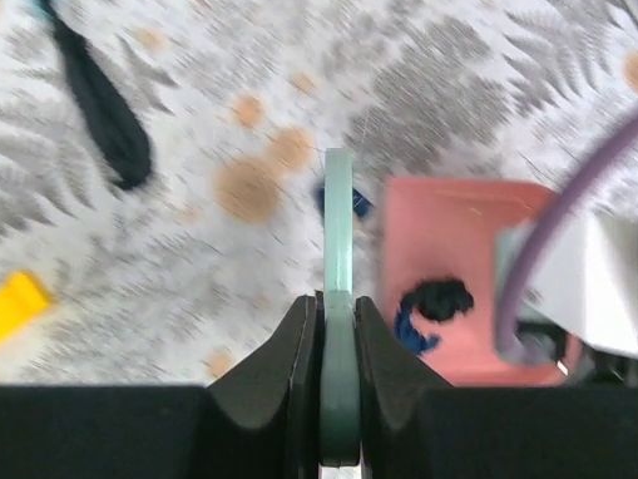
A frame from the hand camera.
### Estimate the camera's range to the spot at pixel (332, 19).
399 mm.

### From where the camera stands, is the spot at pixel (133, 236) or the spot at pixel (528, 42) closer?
The spot at pixel (133, 236).

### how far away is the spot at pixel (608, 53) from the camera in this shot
454 mm.

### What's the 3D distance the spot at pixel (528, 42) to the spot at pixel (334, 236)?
381 mm.

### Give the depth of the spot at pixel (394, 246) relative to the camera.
393 mm.

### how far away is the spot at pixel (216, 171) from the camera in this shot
371 mm.

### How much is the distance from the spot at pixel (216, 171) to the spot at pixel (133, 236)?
69 mm.

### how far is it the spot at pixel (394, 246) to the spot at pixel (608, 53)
266 mm.

